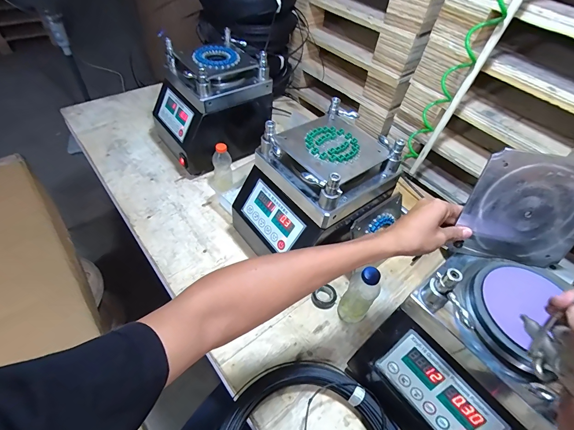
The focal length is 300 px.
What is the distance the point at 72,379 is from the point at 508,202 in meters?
0.522

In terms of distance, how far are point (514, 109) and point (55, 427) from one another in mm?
1174

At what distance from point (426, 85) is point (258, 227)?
2.219 feet

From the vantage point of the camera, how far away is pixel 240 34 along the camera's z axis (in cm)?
105.5

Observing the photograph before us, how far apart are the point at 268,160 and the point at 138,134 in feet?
2.054

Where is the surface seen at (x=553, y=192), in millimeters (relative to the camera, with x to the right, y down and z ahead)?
(362, -30, 408)

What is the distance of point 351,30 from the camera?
1.126 metres

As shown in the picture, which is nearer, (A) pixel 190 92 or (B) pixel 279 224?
(B) pixel 279 224

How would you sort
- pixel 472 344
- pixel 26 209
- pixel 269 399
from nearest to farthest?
1. pixel 472 344
2. pixel 269 399
3. pixel 26 209

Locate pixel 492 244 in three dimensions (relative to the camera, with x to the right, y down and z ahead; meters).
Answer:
(0.311, 0.044, 0.454)

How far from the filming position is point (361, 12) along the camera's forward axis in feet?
3.167

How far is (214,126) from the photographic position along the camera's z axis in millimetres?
844

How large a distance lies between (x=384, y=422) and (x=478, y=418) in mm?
143

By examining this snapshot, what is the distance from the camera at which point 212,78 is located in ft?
2.467

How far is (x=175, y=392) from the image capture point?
1.080 metres

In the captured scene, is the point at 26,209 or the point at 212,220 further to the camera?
the point at 26,209

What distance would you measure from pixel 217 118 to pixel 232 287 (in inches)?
24.40

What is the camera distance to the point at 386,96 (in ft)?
3.352

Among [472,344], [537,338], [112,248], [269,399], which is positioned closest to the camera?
[537,338]

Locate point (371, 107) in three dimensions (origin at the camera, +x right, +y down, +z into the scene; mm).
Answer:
(307, -390, 1092)

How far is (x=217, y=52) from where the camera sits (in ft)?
2.605

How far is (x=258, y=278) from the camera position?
0.335 meters

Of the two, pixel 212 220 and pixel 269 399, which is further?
pixel 212 220
